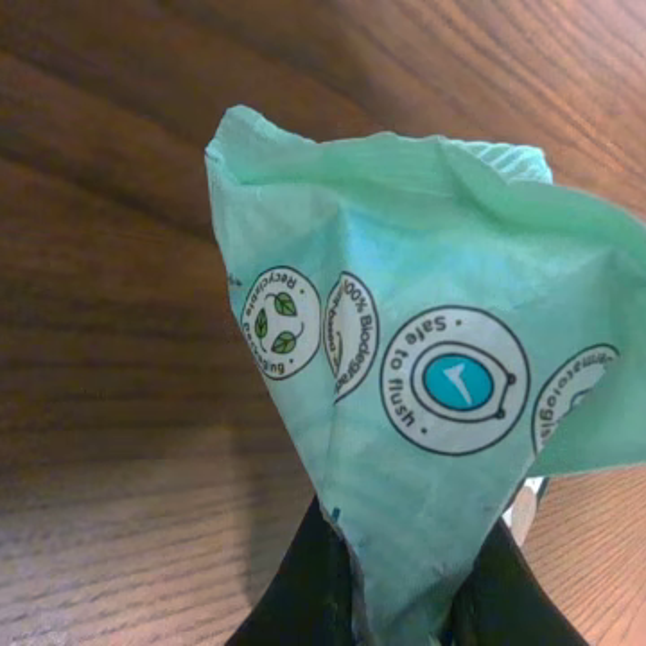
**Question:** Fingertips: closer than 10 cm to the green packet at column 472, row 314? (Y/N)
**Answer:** Y

